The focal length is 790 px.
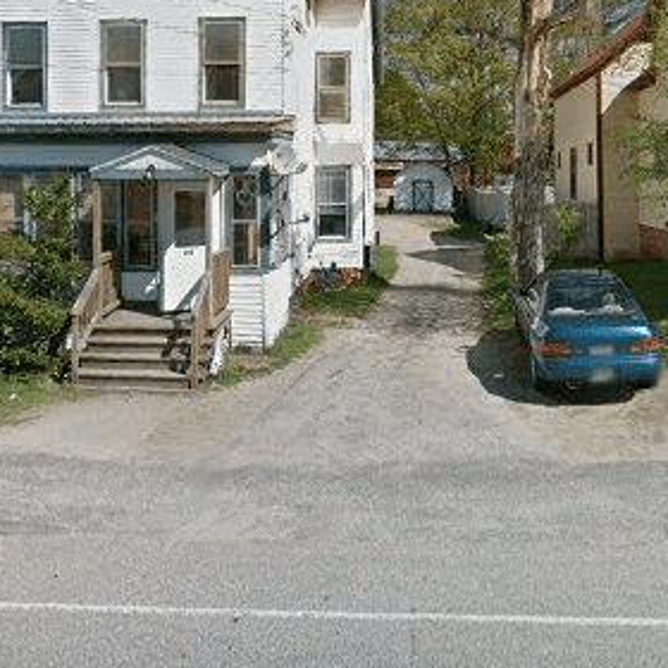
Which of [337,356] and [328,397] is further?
[337,356]

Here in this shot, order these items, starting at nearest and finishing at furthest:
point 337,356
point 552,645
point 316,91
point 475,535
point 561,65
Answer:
point 552,645 → point 475,535 → point 337,356 → point 316,91 → point 561,65

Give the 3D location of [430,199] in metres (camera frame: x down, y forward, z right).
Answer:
(-8.77, 49.67, 6.18)

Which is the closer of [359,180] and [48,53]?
[48,53]

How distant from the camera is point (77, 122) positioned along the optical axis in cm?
1512

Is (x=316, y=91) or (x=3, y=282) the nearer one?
(x=3, y=282)

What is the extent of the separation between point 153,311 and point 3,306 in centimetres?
294

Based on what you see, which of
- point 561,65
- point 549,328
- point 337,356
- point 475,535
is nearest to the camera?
point 475,535

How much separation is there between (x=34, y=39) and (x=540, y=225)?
11.2 meters

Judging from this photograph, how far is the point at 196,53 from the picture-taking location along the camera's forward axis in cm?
1527

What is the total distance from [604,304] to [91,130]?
9151mm

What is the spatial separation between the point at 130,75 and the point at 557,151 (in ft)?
66.9

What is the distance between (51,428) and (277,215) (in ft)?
21.5

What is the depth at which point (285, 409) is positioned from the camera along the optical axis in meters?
11.1

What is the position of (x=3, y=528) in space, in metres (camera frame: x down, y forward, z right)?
(1.67, 7.53, -2.97)

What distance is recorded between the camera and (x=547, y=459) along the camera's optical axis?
8982 mm

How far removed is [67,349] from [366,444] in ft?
17.4

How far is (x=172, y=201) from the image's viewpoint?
1445 cm

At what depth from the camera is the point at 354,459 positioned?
914cm

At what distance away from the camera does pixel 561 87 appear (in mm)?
27623

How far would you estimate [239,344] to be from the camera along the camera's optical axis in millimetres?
14378

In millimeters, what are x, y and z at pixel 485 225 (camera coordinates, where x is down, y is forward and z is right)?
(-5294, 37181, 7202)

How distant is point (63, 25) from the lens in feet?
50.3
